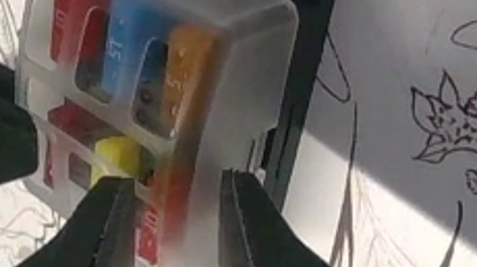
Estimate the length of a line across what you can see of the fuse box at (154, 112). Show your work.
Actual size ≈ 5.3 cm
Edges: (20, 57), (260, 155)
Size in pixels = √((260 − 20)² + (155 − 57)²) = 259 px
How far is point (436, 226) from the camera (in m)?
0.149
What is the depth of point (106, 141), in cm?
15.9
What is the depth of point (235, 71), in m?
0.140
